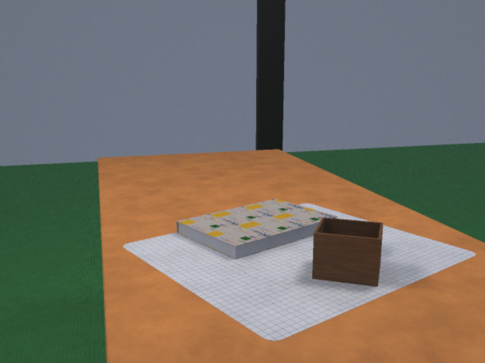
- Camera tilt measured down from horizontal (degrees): 13
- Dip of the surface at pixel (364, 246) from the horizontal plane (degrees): 90
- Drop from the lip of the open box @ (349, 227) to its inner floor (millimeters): 64
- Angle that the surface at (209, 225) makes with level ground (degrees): 0
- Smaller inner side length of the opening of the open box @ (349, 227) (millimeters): 70
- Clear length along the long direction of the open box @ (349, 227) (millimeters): 82
